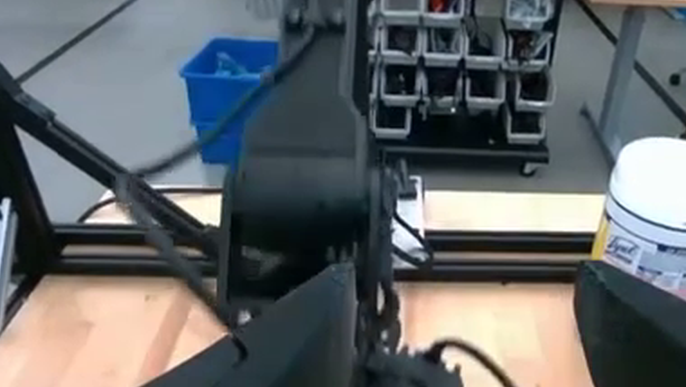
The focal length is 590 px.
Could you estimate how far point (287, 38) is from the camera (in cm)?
32.1

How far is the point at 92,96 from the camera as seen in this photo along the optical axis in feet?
9.887

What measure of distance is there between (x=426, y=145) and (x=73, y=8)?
296.1 cm

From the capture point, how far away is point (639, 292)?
0.084 metres

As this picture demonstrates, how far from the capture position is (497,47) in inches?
91.46

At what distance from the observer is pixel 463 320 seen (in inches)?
25.06

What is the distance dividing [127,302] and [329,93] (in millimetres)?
473

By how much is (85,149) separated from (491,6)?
6.584 feet

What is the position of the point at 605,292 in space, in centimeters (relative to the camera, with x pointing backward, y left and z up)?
(-8.7, -4.1, -1.5)

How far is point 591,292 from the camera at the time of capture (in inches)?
3.69

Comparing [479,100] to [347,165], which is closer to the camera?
[347,165]

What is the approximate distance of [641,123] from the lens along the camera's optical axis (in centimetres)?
287.1

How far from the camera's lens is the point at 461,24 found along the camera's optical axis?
2.286 meters

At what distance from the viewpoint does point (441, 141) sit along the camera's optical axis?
2.489 metres

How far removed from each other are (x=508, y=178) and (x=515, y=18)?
2.110 ft

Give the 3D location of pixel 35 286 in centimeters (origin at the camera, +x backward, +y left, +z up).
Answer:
(-70.3, 34.7, -10.5)

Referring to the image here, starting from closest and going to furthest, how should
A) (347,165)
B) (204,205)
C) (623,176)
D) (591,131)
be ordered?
1. (347,165)
2. (623,176)
3. (204,205)
4. (591,131)

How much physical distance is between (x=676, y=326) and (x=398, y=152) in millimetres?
2426

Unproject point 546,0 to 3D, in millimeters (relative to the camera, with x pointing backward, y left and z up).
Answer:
(-2161, -784, 742)

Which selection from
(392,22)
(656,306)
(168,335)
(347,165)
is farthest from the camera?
(392,22)

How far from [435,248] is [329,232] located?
1.565 ft

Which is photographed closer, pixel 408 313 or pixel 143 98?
pixel 408 313

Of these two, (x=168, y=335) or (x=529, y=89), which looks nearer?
(x=168, y=335)
